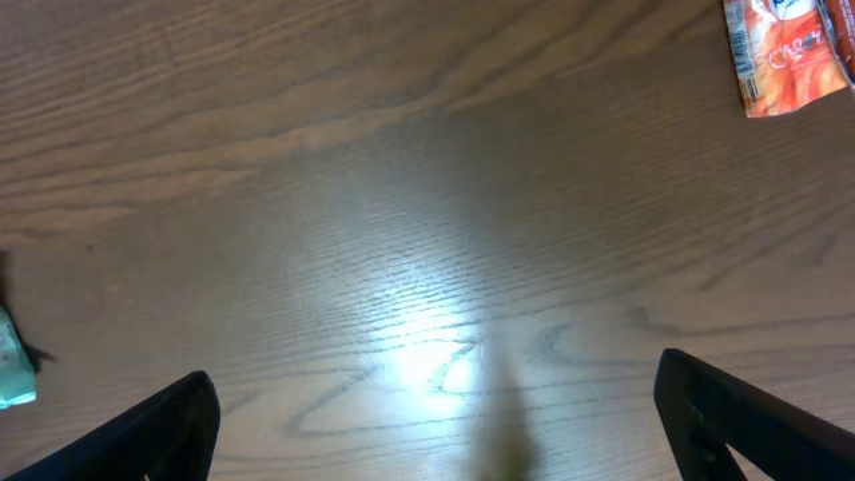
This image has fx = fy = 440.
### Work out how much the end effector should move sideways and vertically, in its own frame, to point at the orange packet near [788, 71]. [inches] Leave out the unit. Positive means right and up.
8.3, 2.2

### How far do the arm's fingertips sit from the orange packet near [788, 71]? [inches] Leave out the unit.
11.5

